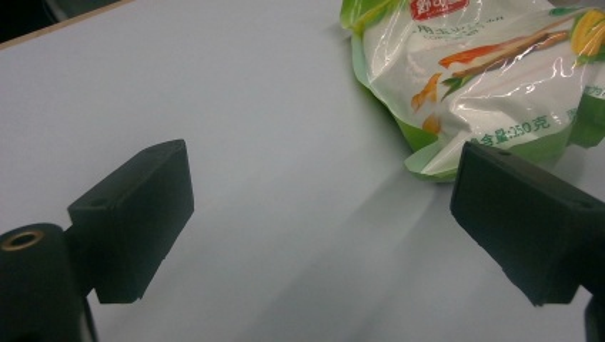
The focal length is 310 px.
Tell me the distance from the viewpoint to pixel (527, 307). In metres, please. 0.120
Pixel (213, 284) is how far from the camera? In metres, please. 0.132
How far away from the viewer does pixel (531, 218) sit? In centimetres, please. 7.2
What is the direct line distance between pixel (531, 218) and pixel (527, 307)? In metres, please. 0.072
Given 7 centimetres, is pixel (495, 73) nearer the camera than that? no
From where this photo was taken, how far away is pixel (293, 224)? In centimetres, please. 15.0
